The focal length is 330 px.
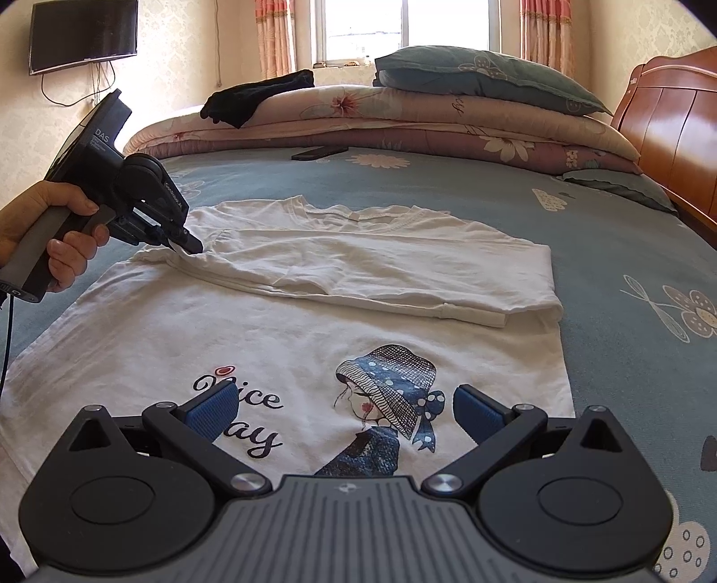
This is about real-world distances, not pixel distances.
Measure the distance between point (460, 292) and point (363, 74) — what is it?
2503mm

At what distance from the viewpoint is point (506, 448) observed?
66mm

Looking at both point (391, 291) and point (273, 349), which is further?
point (391, 291)

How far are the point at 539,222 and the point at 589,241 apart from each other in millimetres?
85

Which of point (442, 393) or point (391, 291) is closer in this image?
point (442, 393)

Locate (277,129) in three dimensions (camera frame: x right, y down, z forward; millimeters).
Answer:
(-222, -567, 938)

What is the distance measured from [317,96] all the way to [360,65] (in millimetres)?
1704

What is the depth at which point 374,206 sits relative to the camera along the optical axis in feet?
1.547

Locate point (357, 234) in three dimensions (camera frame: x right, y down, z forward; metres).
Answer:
(0.012, -0.085, 0.381)

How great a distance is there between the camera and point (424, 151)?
0.861 meters

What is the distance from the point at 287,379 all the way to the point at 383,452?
0.259ft

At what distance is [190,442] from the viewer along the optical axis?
67mm

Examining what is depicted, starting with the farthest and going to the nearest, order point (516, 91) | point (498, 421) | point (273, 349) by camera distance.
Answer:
point (516, 91)
point (273, 349)
point (498, 421)

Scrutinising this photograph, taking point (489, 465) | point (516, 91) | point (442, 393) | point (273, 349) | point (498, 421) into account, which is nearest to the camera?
point (489, 465)

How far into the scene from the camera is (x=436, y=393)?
0.195m

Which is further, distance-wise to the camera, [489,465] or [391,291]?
[391,291]

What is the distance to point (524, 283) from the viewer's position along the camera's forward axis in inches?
10.94

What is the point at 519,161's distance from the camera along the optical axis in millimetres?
778

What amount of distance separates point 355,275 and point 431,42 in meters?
2.556

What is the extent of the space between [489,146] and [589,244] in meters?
0.549

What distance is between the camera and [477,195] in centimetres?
52.3

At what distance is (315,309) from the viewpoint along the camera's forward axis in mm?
271

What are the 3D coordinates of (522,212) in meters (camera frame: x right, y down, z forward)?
(0.277, -0.152, 0.462)
